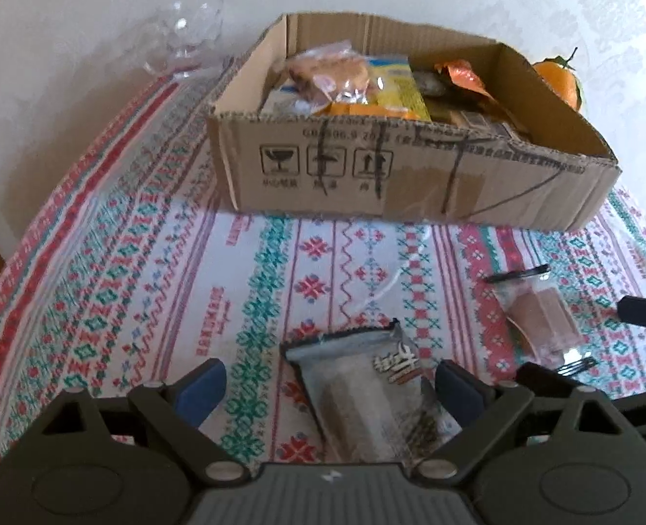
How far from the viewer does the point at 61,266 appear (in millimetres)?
191

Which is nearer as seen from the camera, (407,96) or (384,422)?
(384,422)

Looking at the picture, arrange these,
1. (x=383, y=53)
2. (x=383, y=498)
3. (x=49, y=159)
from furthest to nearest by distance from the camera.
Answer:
(x=49, y=159) → (x=383, y=53) → (x=383, y=498)

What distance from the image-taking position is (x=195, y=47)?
354 mm

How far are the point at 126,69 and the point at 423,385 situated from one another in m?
0.538

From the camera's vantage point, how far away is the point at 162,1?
34.2 centimetres

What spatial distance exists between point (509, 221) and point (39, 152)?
2.422ft

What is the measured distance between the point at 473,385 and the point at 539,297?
0.110m

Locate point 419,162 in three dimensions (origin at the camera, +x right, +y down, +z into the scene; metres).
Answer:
(0.050, -0.052, 0.179)

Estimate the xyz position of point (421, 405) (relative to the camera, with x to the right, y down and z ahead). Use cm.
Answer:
(3.9, 5.6, 13.2)

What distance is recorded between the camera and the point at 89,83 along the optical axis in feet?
1.377

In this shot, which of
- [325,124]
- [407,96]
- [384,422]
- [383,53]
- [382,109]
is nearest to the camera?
[384,422]

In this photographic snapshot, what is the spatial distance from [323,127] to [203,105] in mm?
215

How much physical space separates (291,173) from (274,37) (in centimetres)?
18.5

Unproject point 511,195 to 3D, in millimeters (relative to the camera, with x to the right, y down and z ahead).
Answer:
(110, -41, 190)

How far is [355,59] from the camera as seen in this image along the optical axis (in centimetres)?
27.0

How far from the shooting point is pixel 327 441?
134mm

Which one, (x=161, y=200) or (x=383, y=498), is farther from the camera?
(x=161, y=200)

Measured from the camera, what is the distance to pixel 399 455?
0.393 feet

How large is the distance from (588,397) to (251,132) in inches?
6.90

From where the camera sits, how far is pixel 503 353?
0.165 metres

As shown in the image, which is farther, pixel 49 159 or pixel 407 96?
pixel 49 159

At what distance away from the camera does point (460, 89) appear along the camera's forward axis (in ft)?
0.836
